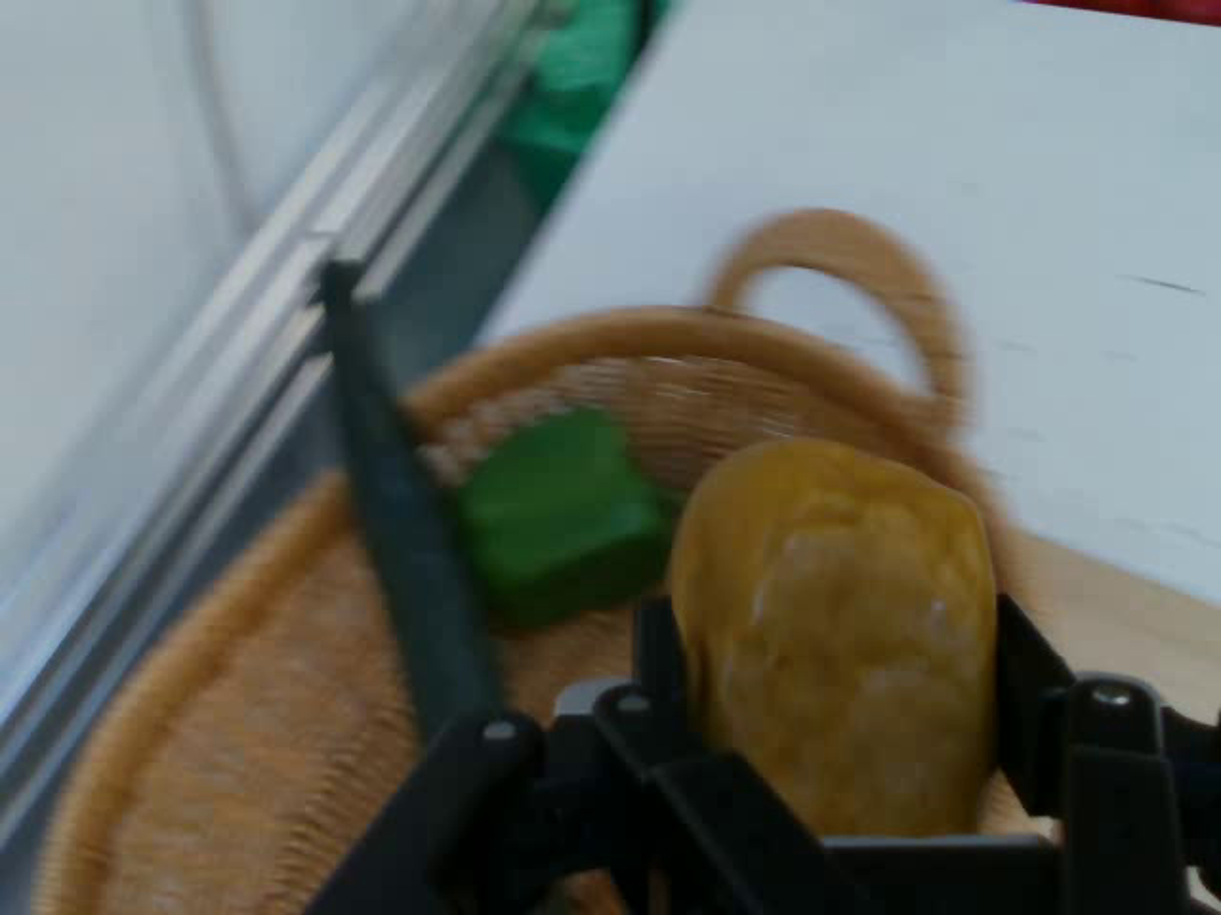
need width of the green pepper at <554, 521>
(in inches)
3.0in
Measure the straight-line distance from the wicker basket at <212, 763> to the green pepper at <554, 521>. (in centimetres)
15.4cm
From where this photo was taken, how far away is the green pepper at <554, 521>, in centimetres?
42.1cm
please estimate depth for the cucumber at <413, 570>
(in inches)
15.9in
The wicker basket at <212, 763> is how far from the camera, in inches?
16.8in
